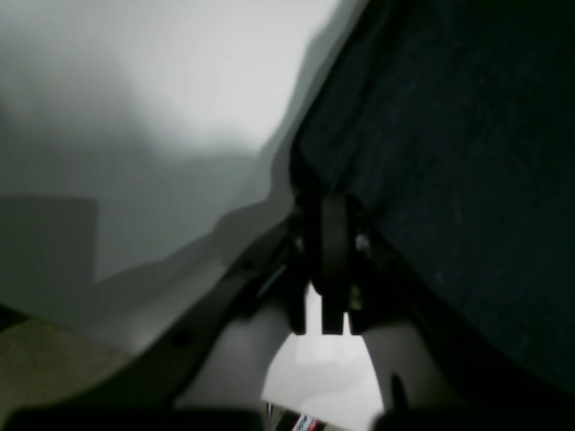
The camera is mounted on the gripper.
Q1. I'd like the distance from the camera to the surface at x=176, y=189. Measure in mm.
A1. 128mm

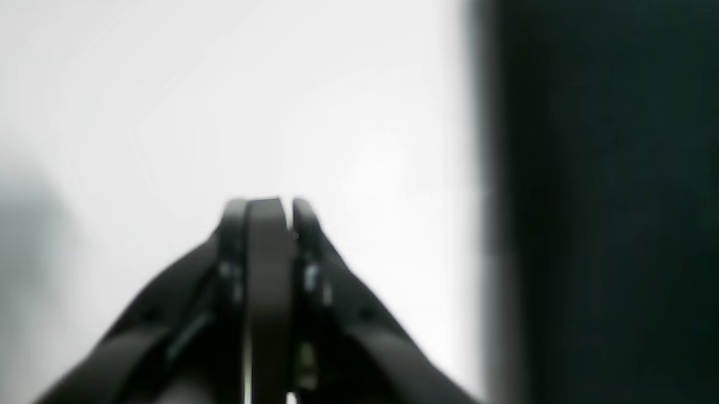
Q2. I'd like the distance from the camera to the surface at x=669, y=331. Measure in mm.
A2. 219mm

